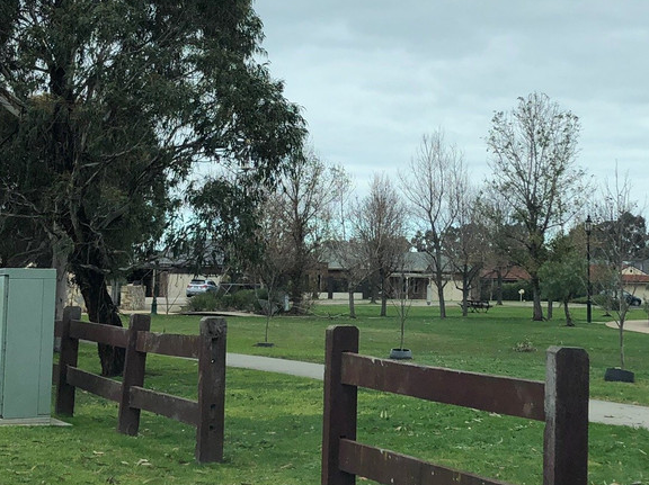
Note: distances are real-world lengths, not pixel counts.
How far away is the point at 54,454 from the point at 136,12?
9.80m

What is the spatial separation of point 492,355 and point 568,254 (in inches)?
1099

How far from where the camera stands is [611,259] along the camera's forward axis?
2926 centimetres

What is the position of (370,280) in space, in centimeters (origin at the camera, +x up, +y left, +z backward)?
(-255, -308, -7445)

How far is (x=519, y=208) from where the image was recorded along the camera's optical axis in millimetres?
57642

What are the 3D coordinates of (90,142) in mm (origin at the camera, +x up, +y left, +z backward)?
(1548, 3578, -17218)

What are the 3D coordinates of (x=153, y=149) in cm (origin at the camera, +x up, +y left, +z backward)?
(152, 275, -1806)

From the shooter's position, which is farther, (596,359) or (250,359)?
(596,359)

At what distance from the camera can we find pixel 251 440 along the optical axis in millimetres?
10507

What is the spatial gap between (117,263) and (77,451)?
10295 millimetres

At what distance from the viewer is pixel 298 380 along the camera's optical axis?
1747cm

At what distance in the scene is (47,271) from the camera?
11341mm

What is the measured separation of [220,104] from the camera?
1754 centimetres

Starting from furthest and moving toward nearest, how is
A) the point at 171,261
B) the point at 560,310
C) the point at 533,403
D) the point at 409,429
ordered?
1. the point at 560,310
2. the point at 171,261
3. the point at 409,429
4. the point at 533,403

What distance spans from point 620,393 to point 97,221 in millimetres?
8605

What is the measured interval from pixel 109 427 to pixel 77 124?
7.56 metres

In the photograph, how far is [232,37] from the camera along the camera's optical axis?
18.8 meters

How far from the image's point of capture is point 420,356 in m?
26.3

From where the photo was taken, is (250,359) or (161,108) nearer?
(161,108)

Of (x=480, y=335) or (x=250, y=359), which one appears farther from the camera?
(x=480, y=335)

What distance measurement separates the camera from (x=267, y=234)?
168 ft

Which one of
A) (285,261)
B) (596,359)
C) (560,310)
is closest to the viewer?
(596,359)

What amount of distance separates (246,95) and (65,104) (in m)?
2.83
